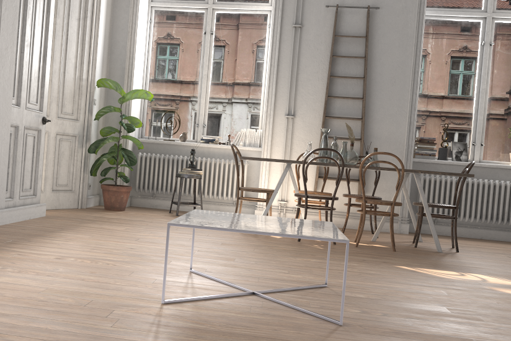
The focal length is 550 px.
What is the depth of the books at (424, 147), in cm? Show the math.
Endpoints: (415, 146), (435, 146)
True size ≈ 27.2 cm
Size in the image = 435 - 415 = 20 px
Depth = focal length × true size / size in the image = 550 × 27.2 / 20 = 748.0 cm
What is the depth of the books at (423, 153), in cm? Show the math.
Endpoints: (414, 152), (436, 152)
True size ≈ 28.4 cm
Size in the image = 436 - 414 = 22 px
Depth = focal length × true size / size in the image = 550 × 28.4 / 22 = 710.0 cm
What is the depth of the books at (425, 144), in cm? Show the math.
Endpoints: (415, 143), (435, 144)
True size ≈ 26.6 cm
Size in the image = √((435 - 415)² + (144 - 143)²) = 20 px
Depth = focal length × true size / size in the image = 550 × 26.6 / 20 = 731.5 cm
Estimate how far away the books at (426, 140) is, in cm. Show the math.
Endpoints: (415, 139), (435, 140)
True size ≈ 26.4 cm
Size in the image = √((435 - 415)² + (140 - 139)²) = 20 px
Depth = focal length × true size / size in the image = 550 × 26.4 / 20 = 726.0 cm
